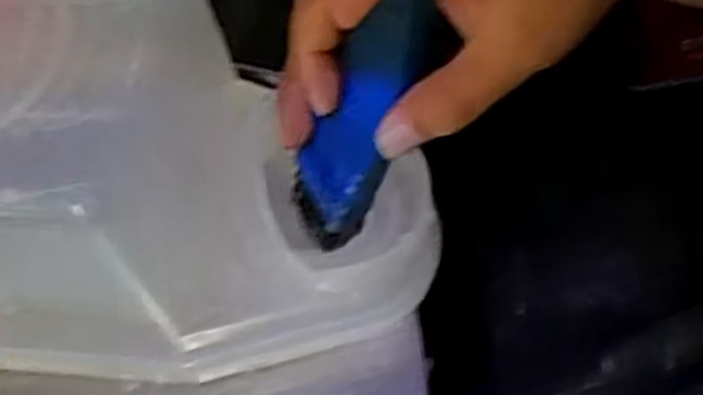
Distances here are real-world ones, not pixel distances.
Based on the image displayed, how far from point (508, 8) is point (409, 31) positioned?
36 millimetres

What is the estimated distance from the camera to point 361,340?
1.448 feet

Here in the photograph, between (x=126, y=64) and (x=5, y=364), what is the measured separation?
0.607 feet

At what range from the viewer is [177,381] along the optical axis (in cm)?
44.3

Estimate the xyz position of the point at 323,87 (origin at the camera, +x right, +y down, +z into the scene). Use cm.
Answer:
(-1.0, -4.1, 34.8)

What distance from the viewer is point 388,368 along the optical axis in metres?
0.44

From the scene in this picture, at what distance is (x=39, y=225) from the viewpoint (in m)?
0.32

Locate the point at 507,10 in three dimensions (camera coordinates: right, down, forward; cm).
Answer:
(5.5, -6.6, 32.2)

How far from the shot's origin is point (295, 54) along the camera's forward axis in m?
0.34

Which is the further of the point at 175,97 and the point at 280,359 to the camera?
the point at 280,359

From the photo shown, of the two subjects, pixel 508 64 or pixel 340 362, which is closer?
pixel 508 64

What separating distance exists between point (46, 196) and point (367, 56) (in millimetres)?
121

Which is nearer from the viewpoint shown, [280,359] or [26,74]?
[26,74]

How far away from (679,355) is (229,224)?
263mm

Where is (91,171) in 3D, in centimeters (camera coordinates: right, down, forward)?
(-8.7, -0.9, 31.5)

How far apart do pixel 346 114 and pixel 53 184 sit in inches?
4.32

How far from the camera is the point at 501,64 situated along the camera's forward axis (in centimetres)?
32.8

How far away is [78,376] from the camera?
45.1 cm

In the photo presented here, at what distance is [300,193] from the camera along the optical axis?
40.5 centimetres

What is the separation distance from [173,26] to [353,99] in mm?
77

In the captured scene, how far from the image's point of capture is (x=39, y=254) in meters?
0.34
